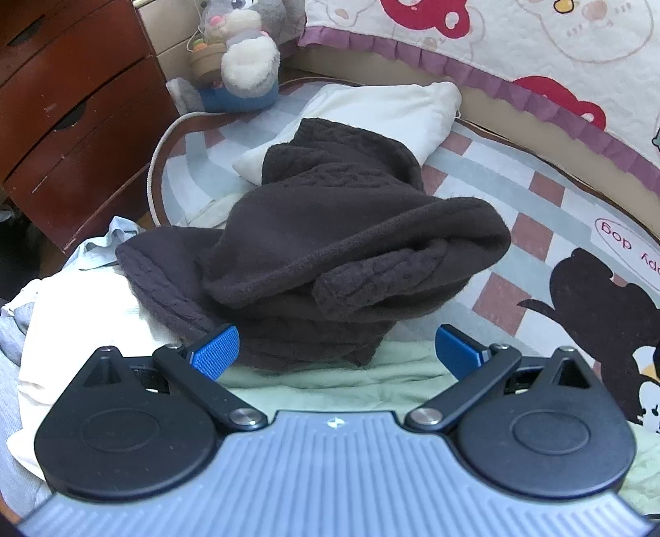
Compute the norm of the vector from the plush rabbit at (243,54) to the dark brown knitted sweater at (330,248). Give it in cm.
46.4 centimetres
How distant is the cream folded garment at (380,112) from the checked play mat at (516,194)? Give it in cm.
27.8 centimetres
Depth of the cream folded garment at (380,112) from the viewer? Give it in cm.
49.6 centimetres
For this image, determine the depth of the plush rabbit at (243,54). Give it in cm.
47.1 centimetres
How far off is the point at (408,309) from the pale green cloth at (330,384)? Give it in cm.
12.3 centimetres
